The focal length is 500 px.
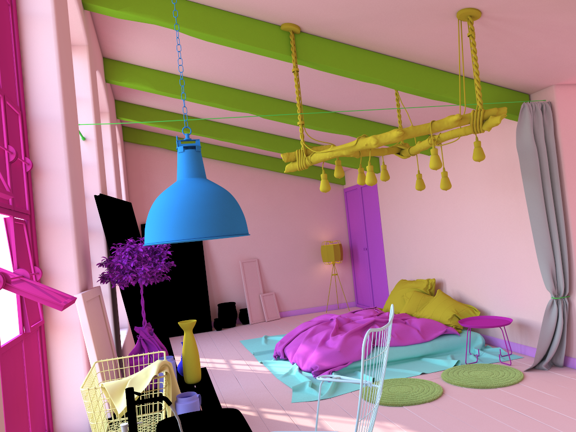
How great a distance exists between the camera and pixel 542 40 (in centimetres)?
429

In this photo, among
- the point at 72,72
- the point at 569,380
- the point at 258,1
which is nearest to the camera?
the point at 72,72

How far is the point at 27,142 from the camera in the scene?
2.72 meters

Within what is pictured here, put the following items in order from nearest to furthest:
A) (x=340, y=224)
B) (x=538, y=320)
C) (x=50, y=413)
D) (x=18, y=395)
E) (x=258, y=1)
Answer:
(x=18, y=395), (x=50, y=413), (x=258, y=1), (x=538, y=320), (x=340, y=224)

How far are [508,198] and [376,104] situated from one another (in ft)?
6.55

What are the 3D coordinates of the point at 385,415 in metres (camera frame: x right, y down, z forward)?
(0.86, 1.72, 4.42)

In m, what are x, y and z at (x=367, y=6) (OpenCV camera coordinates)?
(0.67, -1.80, 4.17)

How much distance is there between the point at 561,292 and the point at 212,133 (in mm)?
5647

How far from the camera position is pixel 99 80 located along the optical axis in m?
5.84

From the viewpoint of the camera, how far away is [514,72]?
4954 millimetres

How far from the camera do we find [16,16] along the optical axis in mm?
2733

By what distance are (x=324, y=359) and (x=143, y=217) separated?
540cm

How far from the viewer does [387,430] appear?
411cm

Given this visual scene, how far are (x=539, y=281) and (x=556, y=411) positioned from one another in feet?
5.84

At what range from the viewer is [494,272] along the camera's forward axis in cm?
627

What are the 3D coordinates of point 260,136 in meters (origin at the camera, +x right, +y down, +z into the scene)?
(-0.48, -1.47, 8.57)

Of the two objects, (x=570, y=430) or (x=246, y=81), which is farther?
(x=246, y=81)

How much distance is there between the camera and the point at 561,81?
500 centimetres

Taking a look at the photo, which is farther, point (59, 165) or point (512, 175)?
point (512, 175)

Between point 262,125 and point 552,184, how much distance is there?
14.9 ft

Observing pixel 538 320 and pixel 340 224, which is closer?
pixel 538 320

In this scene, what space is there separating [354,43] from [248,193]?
581 cm

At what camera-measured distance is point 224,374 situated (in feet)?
20.8
